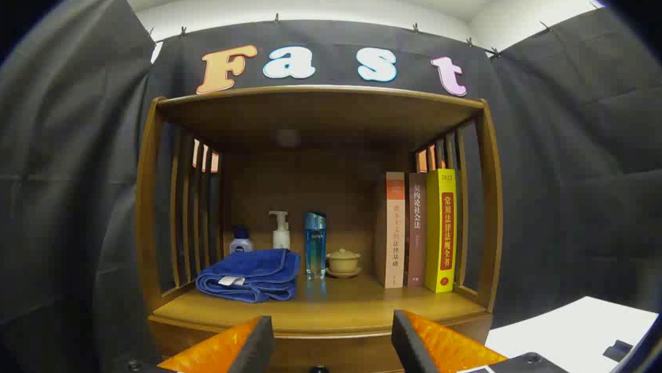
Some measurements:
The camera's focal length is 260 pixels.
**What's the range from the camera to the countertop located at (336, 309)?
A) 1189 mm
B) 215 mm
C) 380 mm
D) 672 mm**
C

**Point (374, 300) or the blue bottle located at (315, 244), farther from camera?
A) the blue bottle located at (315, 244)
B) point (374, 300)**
A

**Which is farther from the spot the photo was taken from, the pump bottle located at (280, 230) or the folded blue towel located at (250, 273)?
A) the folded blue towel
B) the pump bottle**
B

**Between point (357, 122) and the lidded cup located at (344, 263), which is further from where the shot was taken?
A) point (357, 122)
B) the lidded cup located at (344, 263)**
B

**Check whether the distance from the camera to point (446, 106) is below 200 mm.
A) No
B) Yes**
A

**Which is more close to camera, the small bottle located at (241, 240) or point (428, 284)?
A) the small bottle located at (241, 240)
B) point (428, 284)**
B

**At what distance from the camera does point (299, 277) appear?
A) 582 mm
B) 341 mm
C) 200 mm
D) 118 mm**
A

